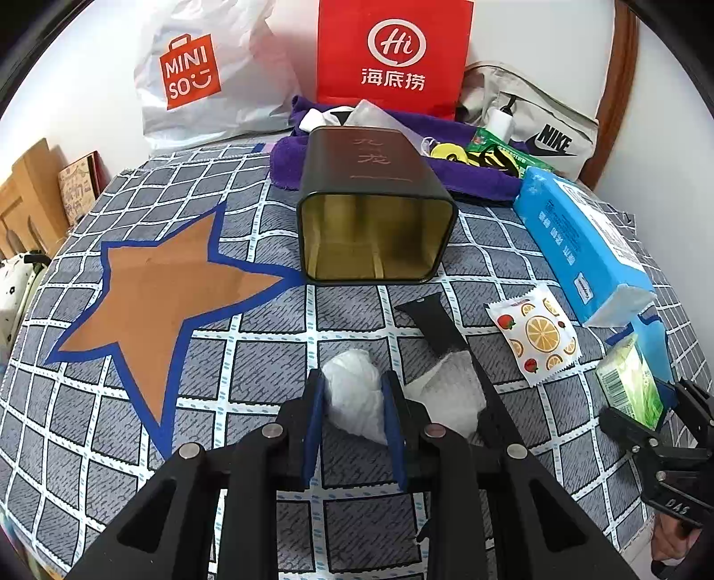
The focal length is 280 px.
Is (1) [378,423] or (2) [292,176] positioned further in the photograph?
(2) [292,176]

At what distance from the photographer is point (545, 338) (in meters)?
0.145

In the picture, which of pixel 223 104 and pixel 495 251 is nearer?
pixel 495 251

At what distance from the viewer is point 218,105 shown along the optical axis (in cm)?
24.7

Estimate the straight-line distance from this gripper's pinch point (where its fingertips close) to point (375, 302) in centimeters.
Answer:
4.8

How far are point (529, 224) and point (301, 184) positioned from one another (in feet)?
0.735

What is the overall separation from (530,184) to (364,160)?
7.34 inches

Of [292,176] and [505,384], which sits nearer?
[505,384]

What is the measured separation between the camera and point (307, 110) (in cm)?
30.3

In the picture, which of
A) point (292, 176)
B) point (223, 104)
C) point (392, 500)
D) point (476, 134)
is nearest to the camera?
point (392, 500)

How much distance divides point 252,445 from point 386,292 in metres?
0.115

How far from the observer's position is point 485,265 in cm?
18.3

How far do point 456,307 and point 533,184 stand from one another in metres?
0.168

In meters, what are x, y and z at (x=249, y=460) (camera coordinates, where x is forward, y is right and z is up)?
(0.064, -0.028, -0.042)

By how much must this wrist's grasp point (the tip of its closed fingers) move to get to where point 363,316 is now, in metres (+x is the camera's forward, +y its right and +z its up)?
(0.019, 0.006, 0.031)

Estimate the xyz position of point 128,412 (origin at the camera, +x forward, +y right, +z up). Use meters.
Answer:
(0.099, -0.116, -0.053)

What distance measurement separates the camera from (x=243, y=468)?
0.199 ft

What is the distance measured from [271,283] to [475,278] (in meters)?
0.134

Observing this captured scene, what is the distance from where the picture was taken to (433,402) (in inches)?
4.69

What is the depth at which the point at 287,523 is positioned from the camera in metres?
0.084

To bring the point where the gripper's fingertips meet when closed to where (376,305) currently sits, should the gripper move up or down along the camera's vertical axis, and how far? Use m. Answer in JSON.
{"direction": "up", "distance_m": 0.037}

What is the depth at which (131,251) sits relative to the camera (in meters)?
0.165

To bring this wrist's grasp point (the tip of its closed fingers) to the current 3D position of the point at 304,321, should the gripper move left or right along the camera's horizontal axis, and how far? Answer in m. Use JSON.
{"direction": "left", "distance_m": 0.025}

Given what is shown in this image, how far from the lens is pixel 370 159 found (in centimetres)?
13.7

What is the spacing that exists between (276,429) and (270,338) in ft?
0.211

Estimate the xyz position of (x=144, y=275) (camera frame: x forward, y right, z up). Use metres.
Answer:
(0.152, -0.147, 0.024)

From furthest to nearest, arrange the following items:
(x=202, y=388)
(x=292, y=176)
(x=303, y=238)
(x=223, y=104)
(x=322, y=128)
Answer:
(x=223, y=104) > (x=292, y=176) > (x=322, y=128) > (x=303, y=238) > (x=202, y=388)
